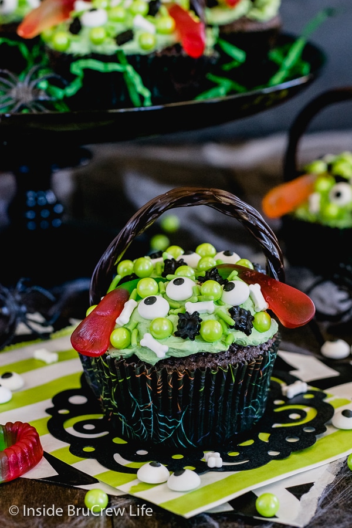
Along the camera's viewing axis, the white candy eyeball at x=153, y=473 is 38.3 centimetres out.
The estimated distance from the fluted cupcake wrapper at x=181, y=399 to the green frosting at x=172, y=315 is 3.1 centimetres.
The black doily at x=236, y=453 and the white candy eyeball at x=153, y=473 sit about 3.5 centimetres from each other.
The straight-line distance between the gummy candy piece at x=276, y=295 and the cupcake at x=185, y=331 is 4.2 centimetres.
The distance from the camera to the cupcake at x=185, y=331 is 38.0 centimetres.
